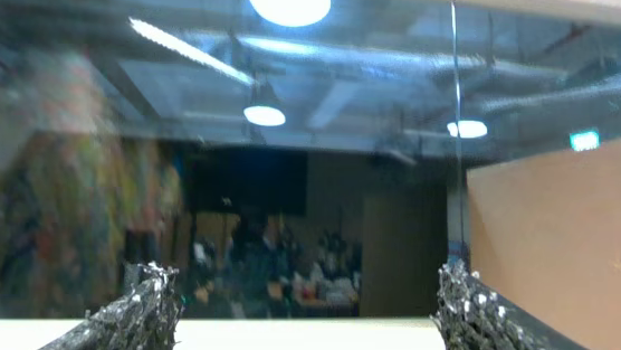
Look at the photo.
(1) How far into the scene is pixel (533, 210), counting from the camera in inches? Number only.
Solution: 29.2
(2) How far into the scene is pixel (379, 117), counting from the camera in inches? Number only.
Solution: 46.9
(3) How far into the scene is the brown board at (561, 229), counting from the camera in inches? Number only.
Solution: 26.9
(4) How far into the scene is pixel (239, 144), counting from the camera in inches? Number only.
Solution: 44.3
(5) How far into the scene is pixel (593, 74), counting from the camera in inches? Number only.
Solution: 51.5
(6) How far into the scene is pixel (441, 202), counting from the camera in inches? Number only.
Solution: 42.9
(7) How far into the scene is pixel (375, 225), counting from the camera in inches? Number only.
Solution: 43.3
